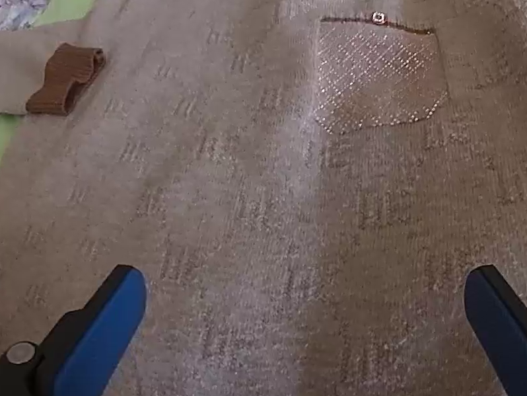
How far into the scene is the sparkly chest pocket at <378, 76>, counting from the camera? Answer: 23.5cm
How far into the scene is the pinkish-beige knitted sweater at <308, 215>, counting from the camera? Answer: 19.8cm
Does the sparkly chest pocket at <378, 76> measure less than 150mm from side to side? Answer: Yep
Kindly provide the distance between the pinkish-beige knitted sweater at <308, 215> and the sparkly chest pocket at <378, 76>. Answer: 9.4cm
